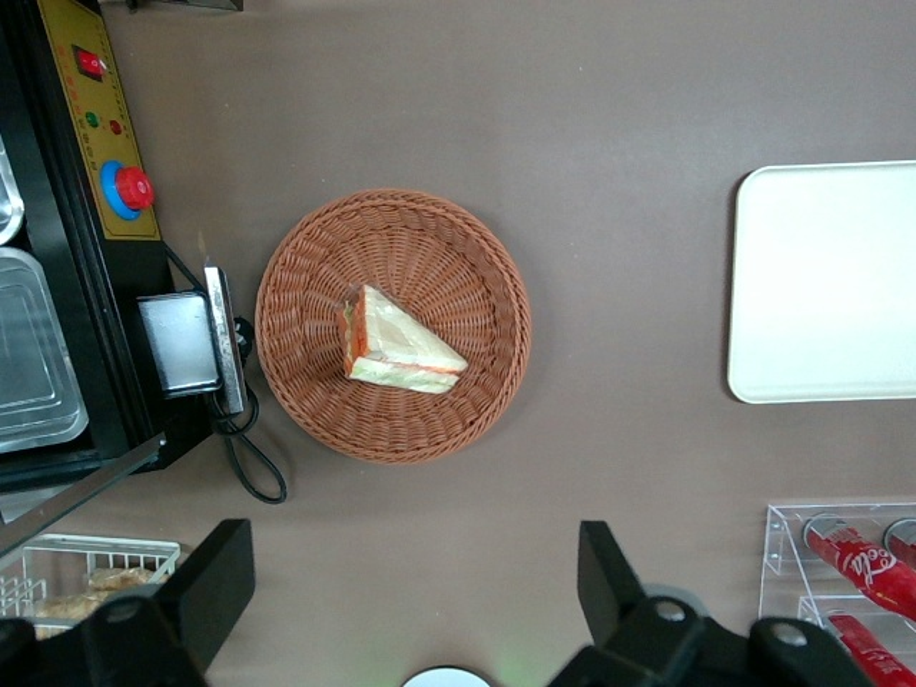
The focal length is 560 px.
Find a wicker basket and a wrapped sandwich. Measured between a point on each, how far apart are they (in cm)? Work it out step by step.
Wicker basket: at (494, 372), depth ≈ 61.6 cm
Wrapped sandwich: at (398, 344), depth ≈ 54.4 cm
Offset across the image ≈ 10.3 cm
Depth offset = 61.6 − 54.4 = 7.2 cm
Straight-line distance = √(offset across the image² + depth offset²) = √(10.3² + 7.2²) = 12.6 cm
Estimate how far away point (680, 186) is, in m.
0.605
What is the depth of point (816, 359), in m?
0.637
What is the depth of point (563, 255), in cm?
62.2
